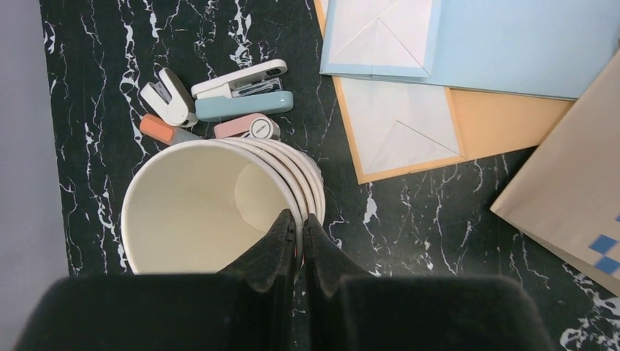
**Question:** What distance is the surface at 365,118 from the camera at?
[a] 152 mm
[b] 33 mm
[c] 71 mm
[d] 327 mm
**Answer:** d

**Question:** distance from the surface at 162,258 to the surface at 171,23?
[a] 1384 mm
[b] 2937 mm
[c] 652 mm
[d] 307 mm
**Answer:** d

**Question:** Would you say the surface at 398,311 or the surface at 551,205 is farther from the camera?
[a] the surface at 551,205
[b] the surface at 398,311
**Answer:** a

**Question:** What's the camera depth reading for the surface at 162,258?
[a] 248 mm
[b] 163 mm
**Answer:** b

**Question:** Tell me the distance from the viewpoint to the surface at 566,235.
[a] 1594 mm
[b] 427 mm
[c] 221 mm
[d] 825 mm
**Answer:** c

**Question:** In this picture, how far from the camera is the surface at 101,129?
[a] 249 mm
[b] 383 mm
**Answer:** b

**Question:** Tell me the distance from the viewpoint to the surface at 171,23.
[a] 362 mm
[b] 179 mm
**Answer:** a

